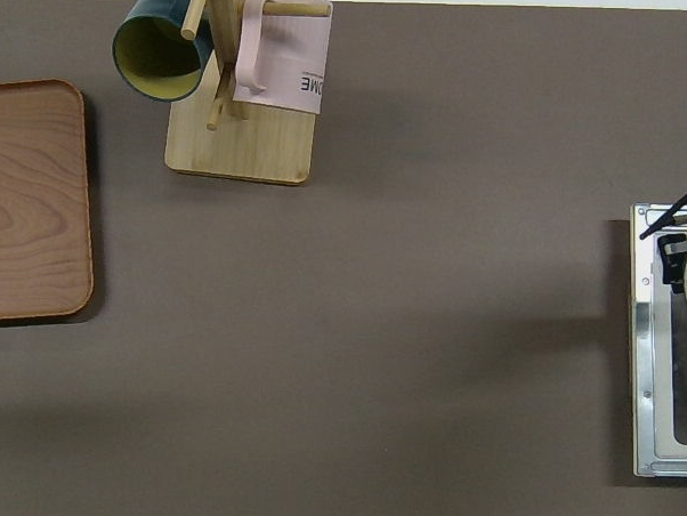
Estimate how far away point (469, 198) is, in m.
0.874
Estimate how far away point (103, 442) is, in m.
0.844
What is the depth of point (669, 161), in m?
0.876
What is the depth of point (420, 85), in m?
0.884
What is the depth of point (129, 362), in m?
0.850
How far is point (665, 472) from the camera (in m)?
0.813
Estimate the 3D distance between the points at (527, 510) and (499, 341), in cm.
18.4
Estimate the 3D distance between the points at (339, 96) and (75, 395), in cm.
44.3
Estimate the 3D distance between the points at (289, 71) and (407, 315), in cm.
29.6
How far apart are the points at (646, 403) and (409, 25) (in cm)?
49.1
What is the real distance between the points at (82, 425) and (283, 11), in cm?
46.5
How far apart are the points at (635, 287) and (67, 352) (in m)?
0.611
